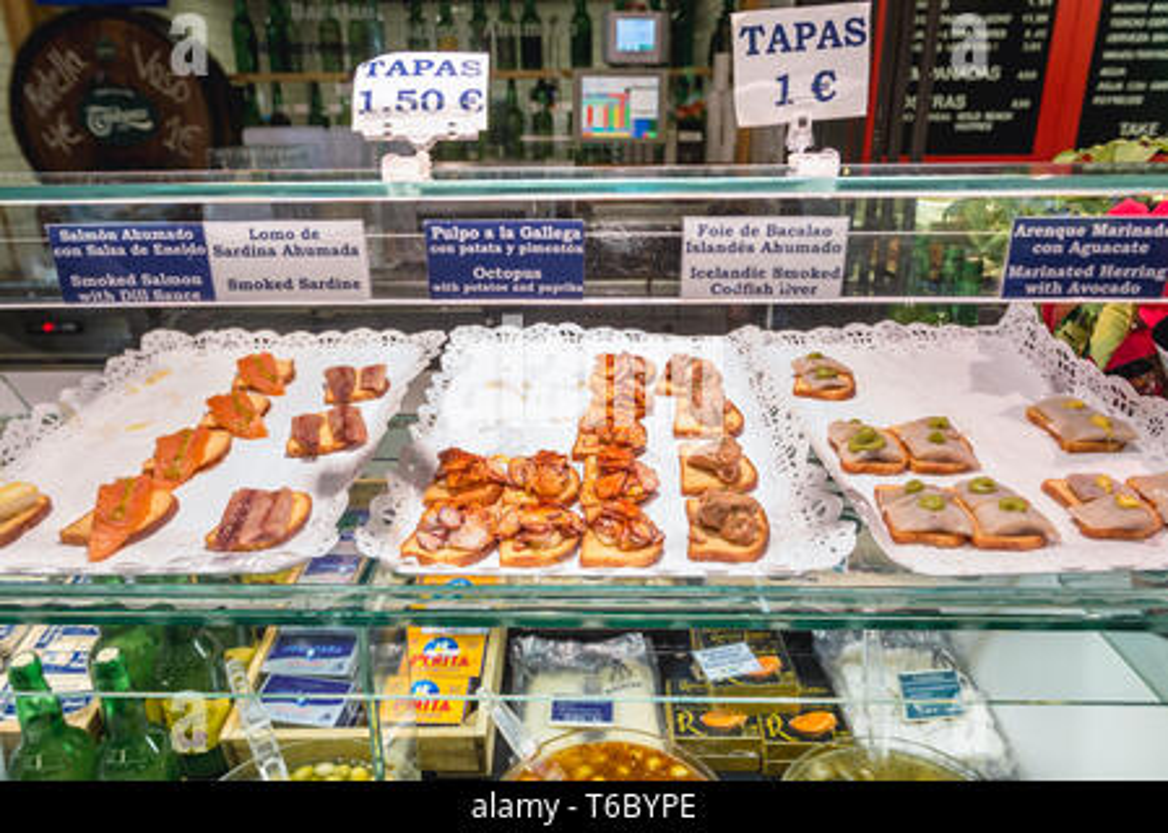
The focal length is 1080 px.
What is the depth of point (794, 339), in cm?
123.8
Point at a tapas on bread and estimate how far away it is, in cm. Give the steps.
Position in the image: (120, 516)
Edges: (63, 542), (170, 490)
Size in pixels = √((170 - 63)² + (542 - 490)²) = 119 px
Physical size ≈ 10.2 cm
Depth = focal length × physical size / size in pixels = 1080 × 10.2 / 119 = 92.6 cm
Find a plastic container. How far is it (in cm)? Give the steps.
Position in the image: (591, 764)
Edges: (513, 766), (716, 777)
Size in pixels = √((716 - 513)² + (777 - 766)²) = 203 px
Physical size ≈ 16.9 cm
Depth = focal length × physical size / size in pixels = 1080 × 16.9 / 203 = 89.9 cm
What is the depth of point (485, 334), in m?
1.24
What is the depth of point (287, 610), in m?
0.79
